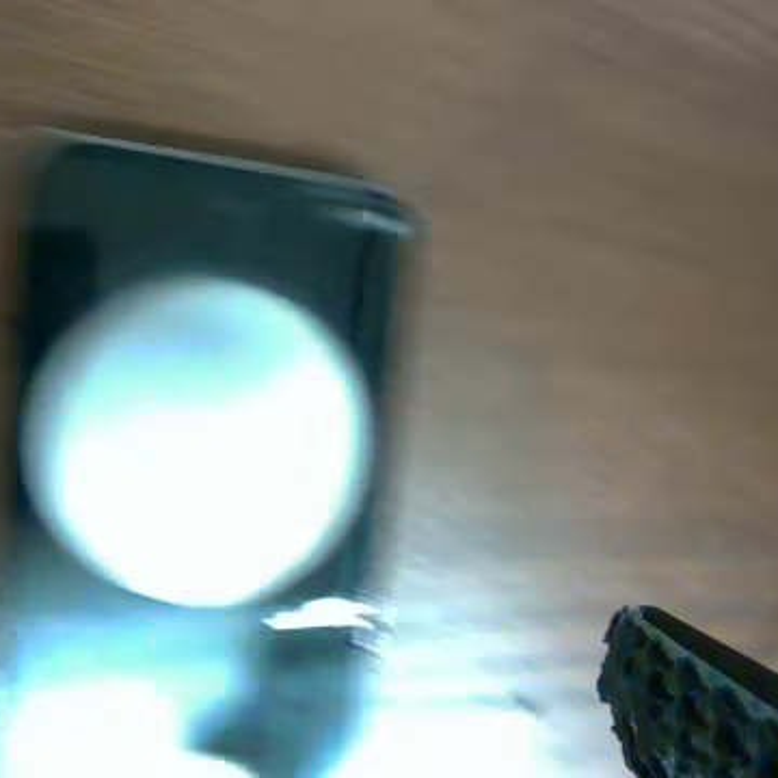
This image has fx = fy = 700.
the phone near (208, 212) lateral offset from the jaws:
Left by 1.3 cm
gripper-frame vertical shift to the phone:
Up by 4.8 cm
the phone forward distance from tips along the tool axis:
4.7 cm
